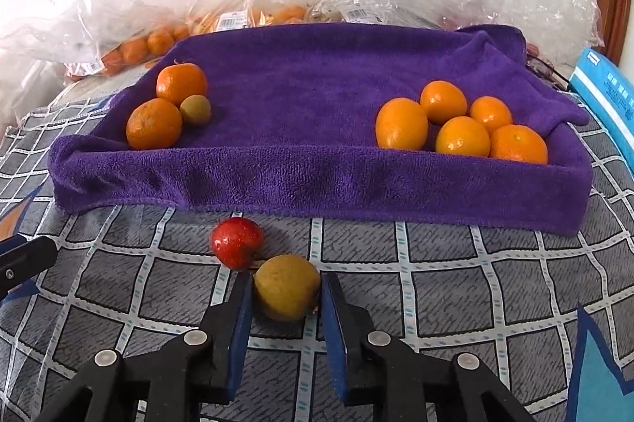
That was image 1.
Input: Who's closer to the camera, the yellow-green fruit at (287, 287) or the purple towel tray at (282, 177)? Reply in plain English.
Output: The yellow-green fruit is nearer.
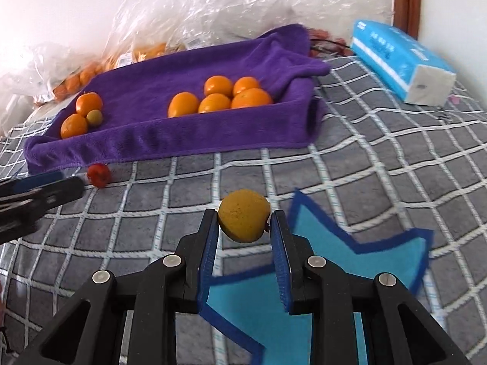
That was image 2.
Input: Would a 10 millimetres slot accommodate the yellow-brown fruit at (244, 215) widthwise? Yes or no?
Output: No.
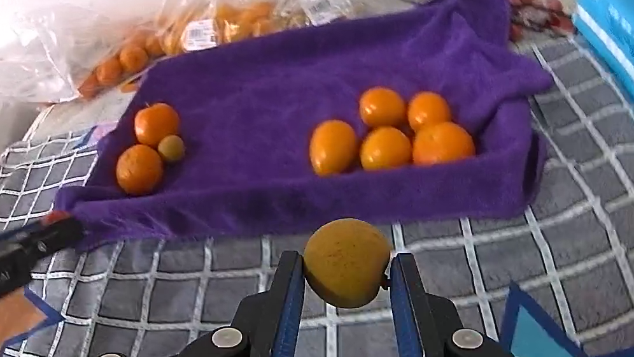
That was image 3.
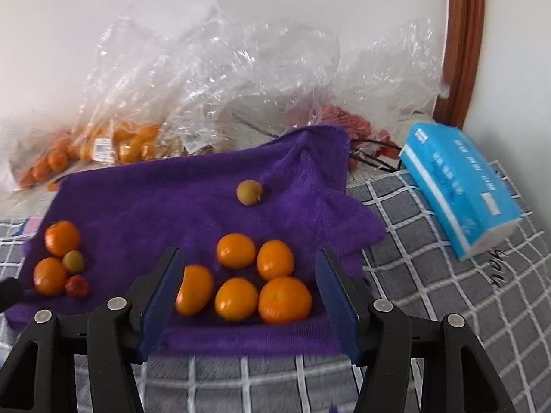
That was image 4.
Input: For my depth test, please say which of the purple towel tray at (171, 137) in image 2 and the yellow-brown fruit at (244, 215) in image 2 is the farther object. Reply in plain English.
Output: It's the purple towel tray.
